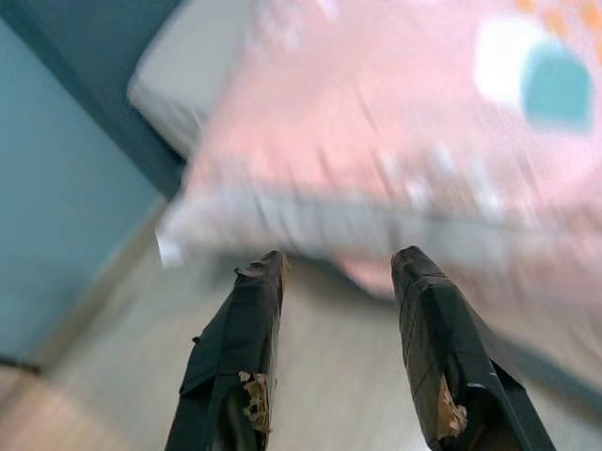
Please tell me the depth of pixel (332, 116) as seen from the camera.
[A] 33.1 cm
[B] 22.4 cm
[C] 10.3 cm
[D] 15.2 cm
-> B
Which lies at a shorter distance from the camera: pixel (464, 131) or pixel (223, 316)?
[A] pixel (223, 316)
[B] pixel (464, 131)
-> A
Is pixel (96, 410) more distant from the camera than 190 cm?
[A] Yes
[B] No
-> B
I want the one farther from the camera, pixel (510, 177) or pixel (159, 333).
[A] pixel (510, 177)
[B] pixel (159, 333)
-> B
